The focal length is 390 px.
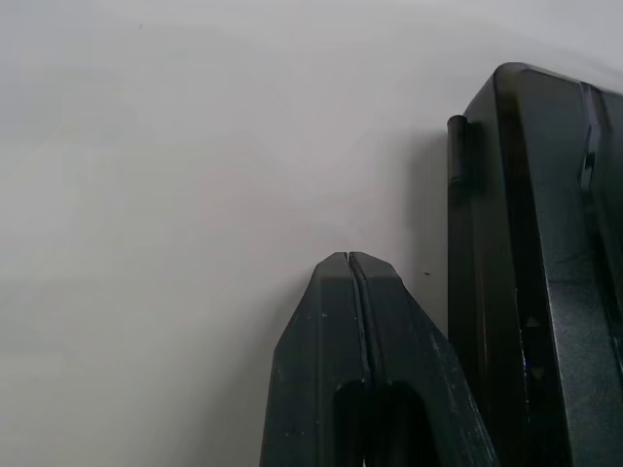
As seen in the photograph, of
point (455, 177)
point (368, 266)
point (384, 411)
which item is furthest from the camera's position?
point (455, 177)

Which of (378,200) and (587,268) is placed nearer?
(587,268)

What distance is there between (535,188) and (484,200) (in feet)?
0.039

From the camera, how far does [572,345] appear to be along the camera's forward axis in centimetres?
6.9

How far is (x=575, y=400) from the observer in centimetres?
6.5

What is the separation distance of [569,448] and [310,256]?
0.065 m

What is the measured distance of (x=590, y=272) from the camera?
7.7cm

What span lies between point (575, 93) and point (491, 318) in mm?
74

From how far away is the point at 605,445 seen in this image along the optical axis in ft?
0.201

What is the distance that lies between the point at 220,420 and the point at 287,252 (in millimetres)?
42

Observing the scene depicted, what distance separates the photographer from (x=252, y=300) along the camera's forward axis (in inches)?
3.70

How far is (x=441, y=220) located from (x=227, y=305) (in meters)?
0.066

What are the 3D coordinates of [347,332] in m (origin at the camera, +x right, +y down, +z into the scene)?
(0.006, 0.016, 0.063)

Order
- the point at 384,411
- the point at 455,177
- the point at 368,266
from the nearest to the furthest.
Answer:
the point at 384,411 → the point at 368,266 → the point at 455,177

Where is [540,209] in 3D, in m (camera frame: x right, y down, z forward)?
(0.051, -0.006, 0.084)

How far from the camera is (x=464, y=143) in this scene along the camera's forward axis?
10.8cm

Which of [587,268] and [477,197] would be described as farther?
[477,197]

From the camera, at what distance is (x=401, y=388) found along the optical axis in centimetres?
5.6

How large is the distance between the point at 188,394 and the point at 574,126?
0.116 m

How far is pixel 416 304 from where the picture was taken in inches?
2.72

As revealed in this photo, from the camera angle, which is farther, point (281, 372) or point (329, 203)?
point (329, 203)

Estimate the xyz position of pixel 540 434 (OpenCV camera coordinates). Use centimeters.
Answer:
(3.9, 3.4, 6.4)

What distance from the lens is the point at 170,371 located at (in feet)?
0.275
